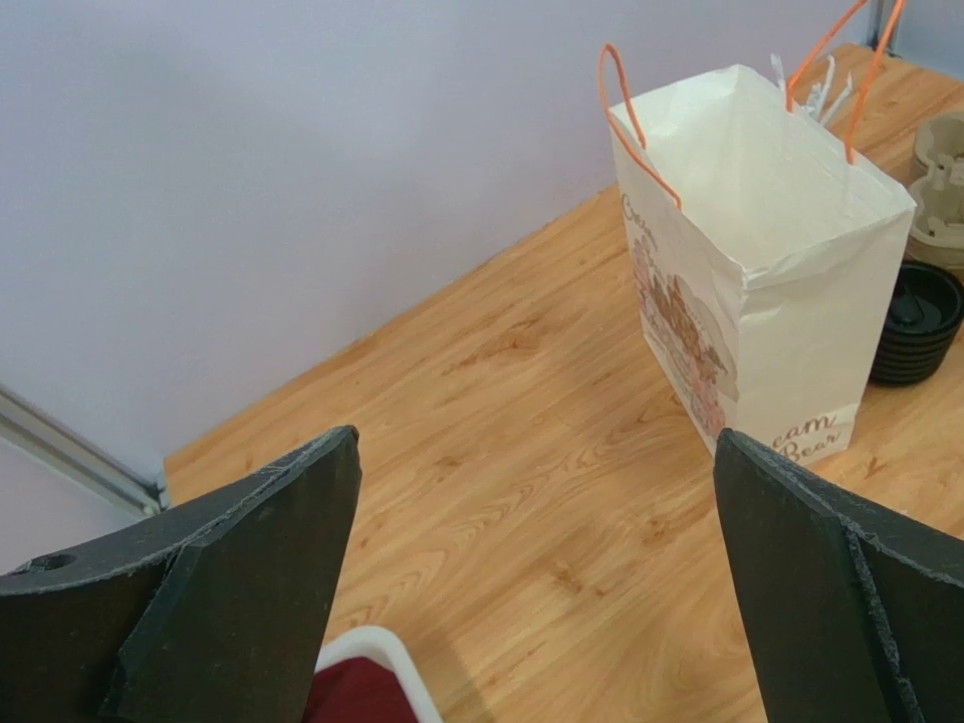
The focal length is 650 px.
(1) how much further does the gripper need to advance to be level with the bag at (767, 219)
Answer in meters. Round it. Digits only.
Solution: 0.35
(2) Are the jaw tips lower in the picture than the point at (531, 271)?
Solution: yes
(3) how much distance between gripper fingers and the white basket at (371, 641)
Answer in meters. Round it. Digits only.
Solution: 0.38
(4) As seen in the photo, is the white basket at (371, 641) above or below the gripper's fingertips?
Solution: below
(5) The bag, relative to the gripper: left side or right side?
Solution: right
